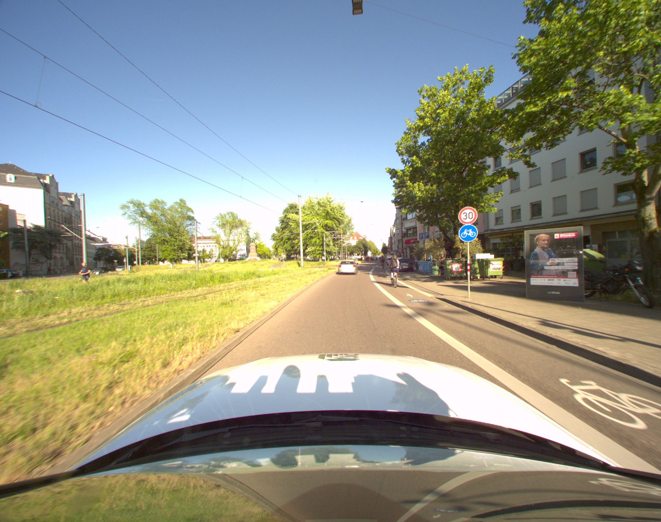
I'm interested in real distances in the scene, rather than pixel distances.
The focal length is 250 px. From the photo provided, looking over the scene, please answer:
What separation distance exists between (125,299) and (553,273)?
52.0 feet

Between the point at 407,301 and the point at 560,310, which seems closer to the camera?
the point at 560,310

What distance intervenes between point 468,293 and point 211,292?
11615 millimetres

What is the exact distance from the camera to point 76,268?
258 ft

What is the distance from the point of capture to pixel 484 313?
255 inches

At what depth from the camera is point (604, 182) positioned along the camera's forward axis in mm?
17756

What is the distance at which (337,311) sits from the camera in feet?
23.8

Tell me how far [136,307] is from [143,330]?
4498 mm

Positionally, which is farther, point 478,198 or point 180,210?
point 180,210

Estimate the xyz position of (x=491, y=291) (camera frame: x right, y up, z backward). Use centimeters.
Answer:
(640, -131, -1014)

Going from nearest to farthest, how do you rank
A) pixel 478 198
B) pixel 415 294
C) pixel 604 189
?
pixel 415 294 → pixel 478 198 → pixel 604 189

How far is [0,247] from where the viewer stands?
14314mm

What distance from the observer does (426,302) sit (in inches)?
338

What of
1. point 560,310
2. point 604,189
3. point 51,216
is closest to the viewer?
point 560,310

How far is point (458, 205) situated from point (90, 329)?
19407 mm

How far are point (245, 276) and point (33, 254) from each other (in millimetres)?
73927

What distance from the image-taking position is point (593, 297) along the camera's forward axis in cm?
829

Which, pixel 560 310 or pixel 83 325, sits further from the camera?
pixel 560 310

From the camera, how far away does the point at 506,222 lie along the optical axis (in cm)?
2549

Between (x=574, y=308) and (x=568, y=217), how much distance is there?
741 inches

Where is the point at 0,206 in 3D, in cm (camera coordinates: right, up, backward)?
(-7288, 1144, -5391)

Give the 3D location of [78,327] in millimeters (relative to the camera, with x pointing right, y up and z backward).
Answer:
(-5662, -1481, -5451)

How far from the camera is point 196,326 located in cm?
513
